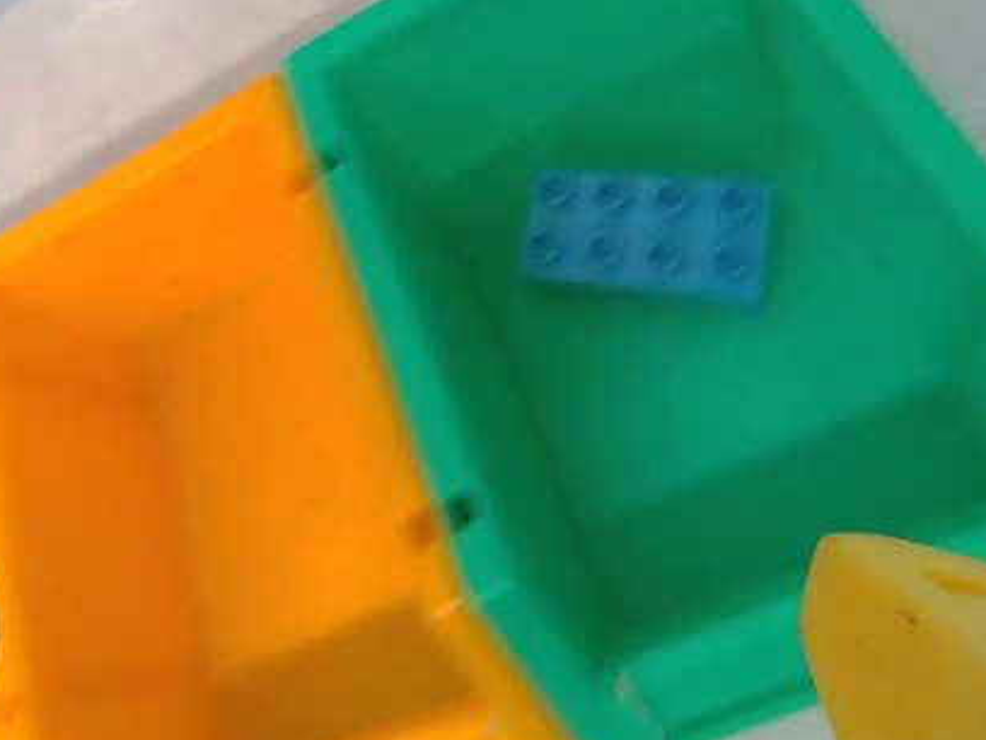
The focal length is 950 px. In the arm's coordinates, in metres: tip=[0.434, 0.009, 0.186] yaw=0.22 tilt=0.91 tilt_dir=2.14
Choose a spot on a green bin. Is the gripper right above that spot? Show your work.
Green bin: at (924, 446)
Going straight down, the gripper lands at: (668, 599)
Offset right in the picture ≈ 0.064 m
Offset up in the picture ≈ 0.034 m
Picture right, in the arm's axes = (cos(yaw), sin(yaw)) = (cos(0.22), sin(0.22)) = (0.976, 0.218)
Picture up, in the arm's axes = (-sin(yaw), cos(yaw)) = (-0.218, 0.976)
Move = offset right × picture right + offset up × picture up = 0.064 × (0.976, 0.218) + 0.034 × (-0.218, 0.976) = (0.055, 0.047) m
Goal = tip + move = (0.434, 0.009) + (0.055, 0.047) = (0.489, 0.056) m
Length of the move = √(0.055² + 0.047²) = 0.072 m
Lined up (within 0.02 m)? 0.072 ≥ 0.02, so no
